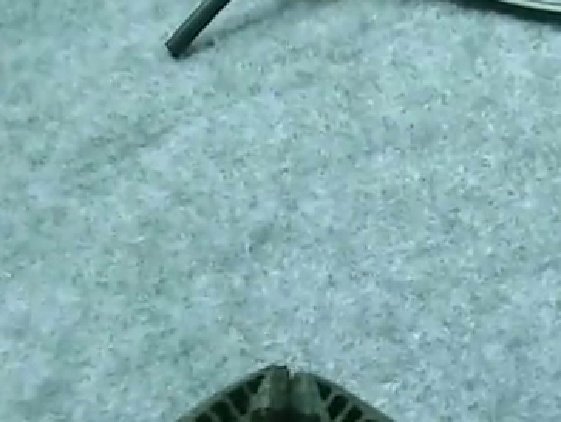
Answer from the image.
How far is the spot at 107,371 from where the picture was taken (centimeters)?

It's roughly 17.0 cm from the lens.

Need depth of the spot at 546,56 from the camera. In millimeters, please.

About 198 mm.

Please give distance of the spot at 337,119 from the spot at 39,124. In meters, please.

It comes to 0.083 m.

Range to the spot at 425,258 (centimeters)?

That's 17.6 cm.

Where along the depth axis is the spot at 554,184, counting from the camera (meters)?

The depth is 0.181 m.

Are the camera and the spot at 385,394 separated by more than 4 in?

yep

